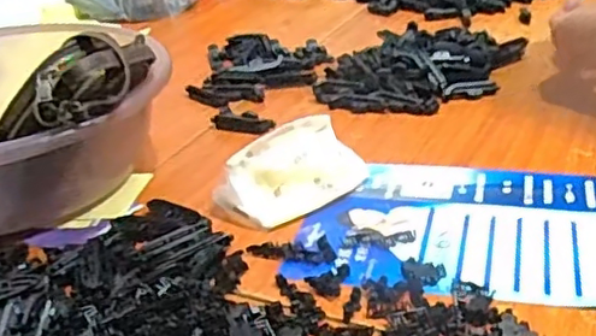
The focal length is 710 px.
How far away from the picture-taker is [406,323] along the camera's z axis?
52.6 cm

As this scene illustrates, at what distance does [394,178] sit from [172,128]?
0.311 m

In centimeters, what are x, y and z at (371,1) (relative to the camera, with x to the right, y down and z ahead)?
(12.8, -28.8, 123.6)

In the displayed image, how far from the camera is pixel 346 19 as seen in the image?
1.197 m

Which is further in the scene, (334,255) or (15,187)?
(15,187)

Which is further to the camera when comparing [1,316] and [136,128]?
[136,128]

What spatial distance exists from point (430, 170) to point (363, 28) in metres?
0.460

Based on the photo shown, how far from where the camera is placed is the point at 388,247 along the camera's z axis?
0.623 meters

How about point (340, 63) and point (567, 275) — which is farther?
point (340, 63)

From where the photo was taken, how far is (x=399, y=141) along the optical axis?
802mm

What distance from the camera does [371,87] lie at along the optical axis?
897mm

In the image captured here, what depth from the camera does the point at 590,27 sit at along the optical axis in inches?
31.19

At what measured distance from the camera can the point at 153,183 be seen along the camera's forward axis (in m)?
0.759

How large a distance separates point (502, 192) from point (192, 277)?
0.313 metres

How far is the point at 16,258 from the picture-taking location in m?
0.653

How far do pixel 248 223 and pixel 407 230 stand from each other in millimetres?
151

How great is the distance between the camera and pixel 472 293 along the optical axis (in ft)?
1.796

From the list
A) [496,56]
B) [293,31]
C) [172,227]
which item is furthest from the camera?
[293,31]

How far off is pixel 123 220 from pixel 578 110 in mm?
534

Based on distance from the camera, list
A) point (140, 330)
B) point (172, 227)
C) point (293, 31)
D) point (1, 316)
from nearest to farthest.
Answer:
point (140, 330) → point (1, 316) → point (172, 227) → point (293, 31)

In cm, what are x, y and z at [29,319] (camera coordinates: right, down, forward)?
(-19.6, 11.1, 52.2)

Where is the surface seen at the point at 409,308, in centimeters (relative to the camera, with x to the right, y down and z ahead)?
(8.7, 10.9, 54.1)

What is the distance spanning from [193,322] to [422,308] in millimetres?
179
